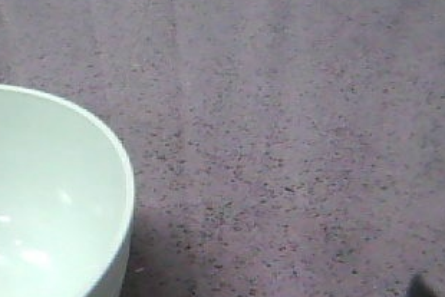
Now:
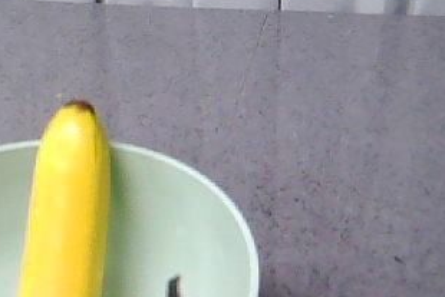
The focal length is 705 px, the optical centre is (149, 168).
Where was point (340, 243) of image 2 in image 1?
[234, 180]
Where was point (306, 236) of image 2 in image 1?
[200, 176]
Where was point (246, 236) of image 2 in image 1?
[123, 161]
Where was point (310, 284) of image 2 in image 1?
[206, 221]
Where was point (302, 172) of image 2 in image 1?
[195, 118]
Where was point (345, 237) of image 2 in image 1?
[238, 174]
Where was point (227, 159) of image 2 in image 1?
[121, 113]
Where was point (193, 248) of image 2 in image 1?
[78, 188]
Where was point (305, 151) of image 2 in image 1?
[197, 98]
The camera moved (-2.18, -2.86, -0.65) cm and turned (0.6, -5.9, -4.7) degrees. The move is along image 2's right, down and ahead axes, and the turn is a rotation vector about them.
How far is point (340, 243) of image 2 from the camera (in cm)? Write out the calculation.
In image 1: (234, 180)
Lens distortion: small
Corrected for the turn = (234, 180) rotated by (-0.6, 5.9, 4.7) degrees = (307, 198)
Disparity in y = 198 - 243 = -45 px
Pixels from centre = 198 - 168 = 30 px
Depth = (focal length · move down - pixels from centre · move ahead) / disparity = (705 · (-2.86) - 30 · (-0.65)) / (-45) = (-2016.3 - (-19.5)) / (-45) = -1996.8 / (-45) = 44.4 cm
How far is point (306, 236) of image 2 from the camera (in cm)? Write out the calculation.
In image 1: (200, 176)
Lens distortion: small
Corrected for the turn = (200, 176) rotated by (-0.6, 5.9, 4.7) degrees = (273, 191)
Disparity in y = 191 - 236 = -45 px
Pixels from centre = 191 - 168 = 23 px
Depth = (focal length · move down - pixels from centre · move ahead) / disparity = (705 · (-2.86) - 23 · (-0.65)) / (-45) = (-2016.3 - (-14.95)) / (-45) = -2001.35 / (-45) = 44.5 cm
